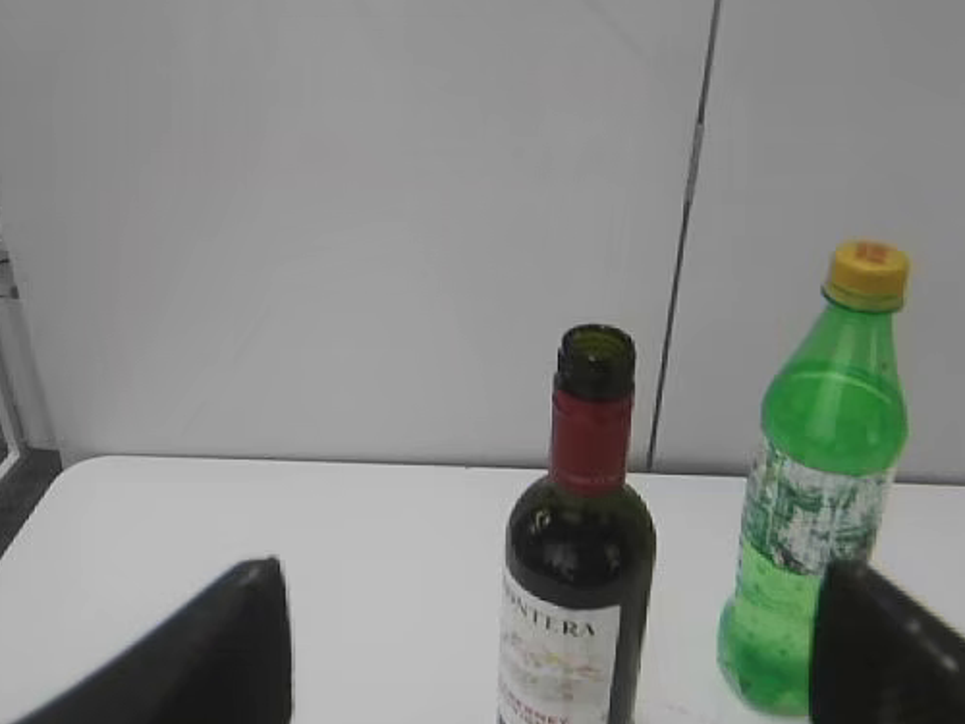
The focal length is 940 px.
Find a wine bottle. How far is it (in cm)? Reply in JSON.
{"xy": [579, 535], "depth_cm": 35.1}
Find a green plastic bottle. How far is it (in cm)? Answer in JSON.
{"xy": [832, 406], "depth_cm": 40.5}
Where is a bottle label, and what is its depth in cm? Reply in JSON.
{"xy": [558, 651], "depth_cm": 37.0}
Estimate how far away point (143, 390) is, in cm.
67.0
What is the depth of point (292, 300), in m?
0.633
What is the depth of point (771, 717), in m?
0.490
